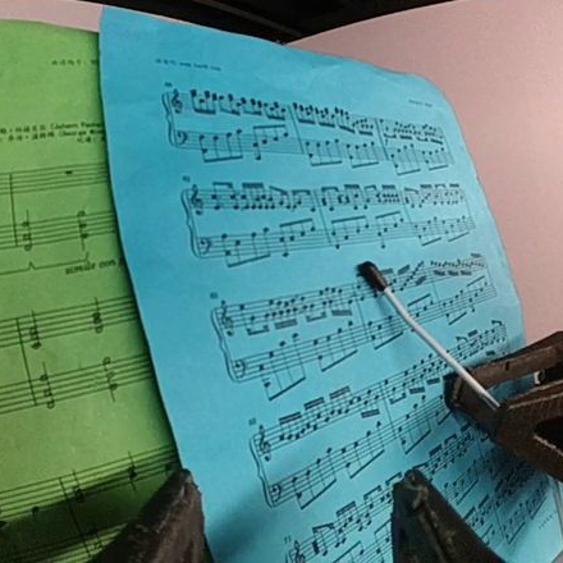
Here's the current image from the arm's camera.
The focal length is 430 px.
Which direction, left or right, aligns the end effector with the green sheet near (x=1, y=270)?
left
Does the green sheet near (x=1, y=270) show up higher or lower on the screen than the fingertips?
higher
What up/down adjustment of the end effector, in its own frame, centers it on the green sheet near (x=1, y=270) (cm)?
4.6 up
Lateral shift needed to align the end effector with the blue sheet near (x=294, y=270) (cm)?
0.1 to the left
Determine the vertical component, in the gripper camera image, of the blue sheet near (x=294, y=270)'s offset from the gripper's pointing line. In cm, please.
2.4 up
